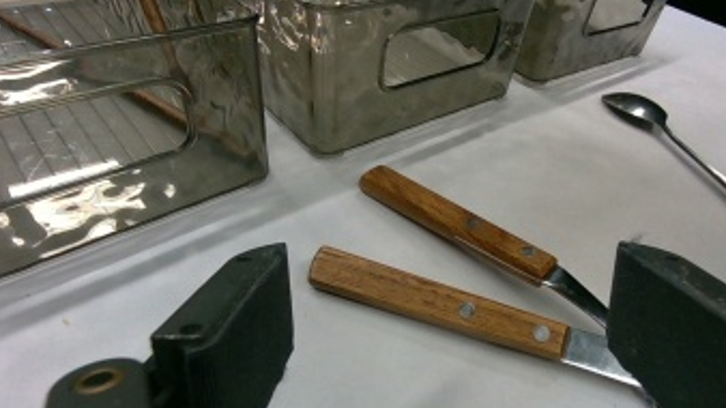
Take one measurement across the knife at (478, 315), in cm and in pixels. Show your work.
True size ~ 1.4 cm
Edges: (472, 335), (484, 298)
Size in the image = sqrt((484 - 472)**2 + (335 - 298)**2) = 39 px
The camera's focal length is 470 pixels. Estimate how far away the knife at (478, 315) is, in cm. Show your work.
Distance from the camera = focal length * true size / size in the image = 470 * 1.4 / 39 = 16.9 cm
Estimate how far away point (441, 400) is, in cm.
15.6
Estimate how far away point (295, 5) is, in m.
0.195
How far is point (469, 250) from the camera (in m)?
0.198
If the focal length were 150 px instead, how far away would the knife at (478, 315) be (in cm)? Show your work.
Distance from the camera = focal length * true size / size in the image = 150 * 1.4 / 39 = 5.4 cm
